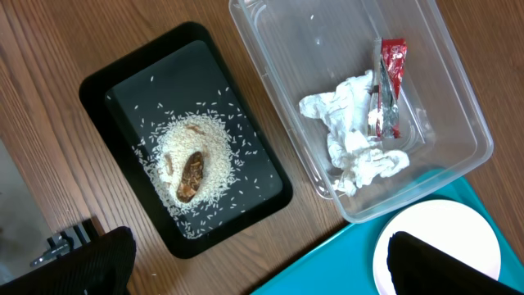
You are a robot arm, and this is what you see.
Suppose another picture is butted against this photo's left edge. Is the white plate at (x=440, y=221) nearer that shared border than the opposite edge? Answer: no
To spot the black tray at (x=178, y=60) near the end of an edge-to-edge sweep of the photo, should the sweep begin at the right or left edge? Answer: right
